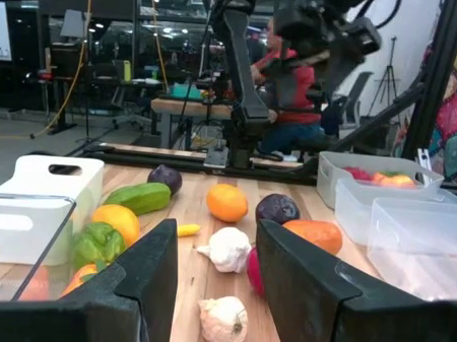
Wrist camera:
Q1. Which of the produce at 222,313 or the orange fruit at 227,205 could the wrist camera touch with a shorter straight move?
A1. the produce

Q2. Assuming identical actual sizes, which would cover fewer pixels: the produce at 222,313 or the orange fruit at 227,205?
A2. the orange fruit

